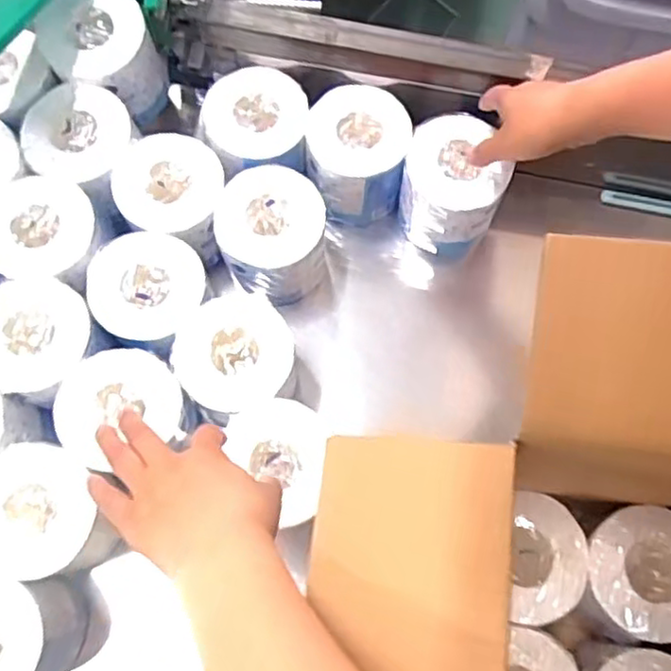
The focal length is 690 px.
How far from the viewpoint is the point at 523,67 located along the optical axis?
24.28 inches

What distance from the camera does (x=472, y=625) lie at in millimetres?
319

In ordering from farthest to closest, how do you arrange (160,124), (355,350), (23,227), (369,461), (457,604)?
(160,124), (355,350), (23,227), (369,461), (457,604)

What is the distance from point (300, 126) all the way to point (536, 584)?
0.445m

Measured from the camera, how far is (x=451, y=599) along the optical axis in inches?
12.76

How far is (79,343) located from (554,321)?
0.401 meters

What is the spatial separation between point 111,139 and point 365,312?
11.81 inches

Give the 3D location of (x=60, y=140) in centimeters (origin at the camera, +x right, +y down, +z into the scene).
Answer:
(-25.0, -17.8, 63.5)

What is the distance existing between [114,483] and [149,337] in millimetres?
165

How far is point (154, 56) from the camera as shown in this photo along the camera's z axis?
0.682 metres

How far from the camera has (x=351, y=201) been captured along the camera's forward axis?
680 millimetres

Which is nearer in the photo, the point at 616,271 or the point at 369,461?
the point at 616,271

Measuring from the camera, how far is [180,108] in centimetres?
83.7

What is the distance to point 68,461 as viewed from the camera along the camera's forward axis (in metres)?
0.554

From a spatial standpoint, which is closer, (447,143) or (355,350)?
(447,143)

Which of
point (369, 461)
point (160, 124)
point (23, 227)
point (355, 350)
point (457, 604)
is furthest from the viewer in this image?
point (160, 124)

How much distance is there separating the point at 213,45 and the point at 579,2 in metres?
0.562

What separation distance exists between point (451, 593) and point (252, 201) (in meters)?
0.398

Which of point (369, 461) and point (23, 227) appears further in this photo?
point (23, 227)

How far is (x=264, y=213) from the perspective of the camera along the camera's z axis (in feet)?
2.012

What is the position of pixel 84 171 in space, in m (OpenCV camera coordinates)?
(-0.227, -0.148, 0.628)

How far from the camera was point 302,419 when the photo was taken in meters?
0.558

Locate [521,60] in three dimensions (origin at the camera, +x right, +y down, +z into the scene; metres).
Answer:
(0.167, -0.247, 0.614)
